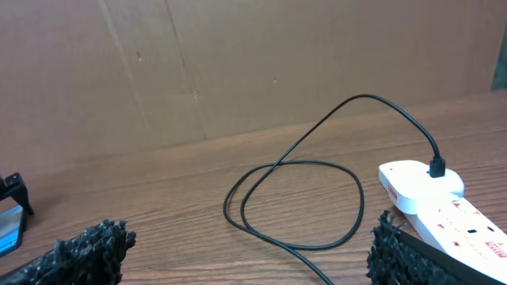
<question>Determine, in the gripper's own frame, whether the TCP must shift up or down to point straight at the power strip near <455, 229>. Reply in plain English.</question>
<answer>Shift down.</answer>
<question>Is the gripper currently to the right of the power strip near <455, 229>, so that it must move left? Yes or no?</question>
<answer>No</answer>
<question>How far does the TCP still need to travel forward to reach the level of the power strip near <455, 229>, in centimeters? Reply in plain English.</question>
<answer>Around 13 cm to go.</answer>
